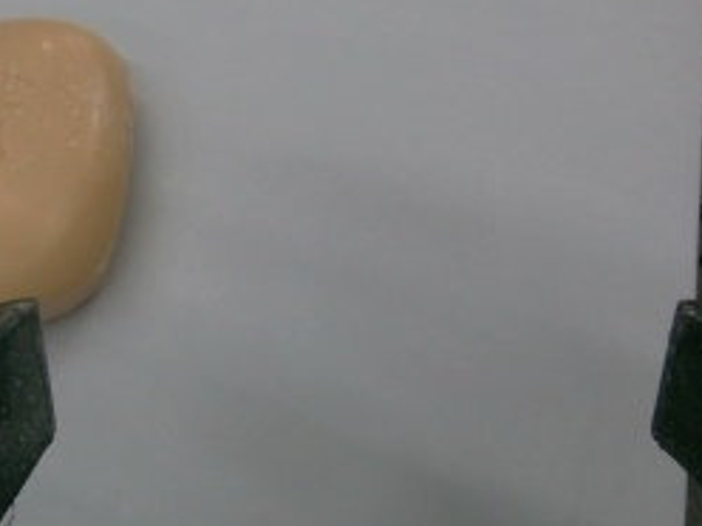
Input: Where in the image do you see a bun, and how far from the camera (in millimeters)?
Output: 4,165, 129 mm
